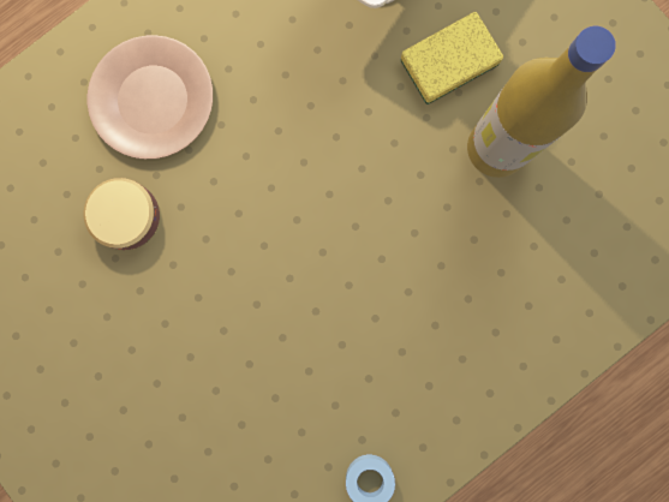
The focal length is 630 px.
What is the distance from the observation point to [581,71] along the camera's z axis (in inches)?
19.86

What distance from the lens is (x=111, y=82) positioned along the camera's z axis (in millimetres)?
790

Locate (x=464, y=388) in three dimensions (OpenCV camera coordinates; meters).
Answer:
(0.156, 0.165, 0.759)

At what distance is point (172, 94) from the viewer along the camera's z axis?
0.793 m

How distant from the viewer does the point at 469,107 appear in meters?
0.792

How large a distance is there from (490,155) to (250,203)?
293 mm

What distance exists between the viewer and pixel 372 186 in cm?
78.3

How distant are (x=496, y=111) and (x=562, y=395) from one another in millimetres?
353

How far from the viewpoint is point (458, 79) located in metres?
0.770

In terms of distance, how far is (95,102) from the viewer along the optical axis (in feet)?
2.571

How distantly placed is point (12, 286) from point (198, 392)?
0.881 ft

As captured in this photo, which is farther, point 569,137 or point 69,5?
point 69,5

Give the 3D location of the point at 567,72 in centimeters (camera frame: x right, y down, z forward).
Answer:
(18.9, -14.5, 51.7)

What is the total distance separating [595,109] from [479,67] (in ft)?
0.510

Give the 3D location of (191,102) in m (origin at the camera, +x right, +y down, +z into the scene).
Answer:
(-0.179, -0.186, 0.789)

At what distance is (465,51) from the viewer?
2.538ft

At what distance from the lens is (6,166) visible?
79.1 cm

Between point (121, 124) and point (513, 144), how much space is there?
474 mm

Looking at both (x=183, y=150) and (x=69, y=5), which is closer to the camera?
(x=183, y=150)

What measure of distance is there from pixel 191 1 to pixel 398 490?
66.1 centimetres
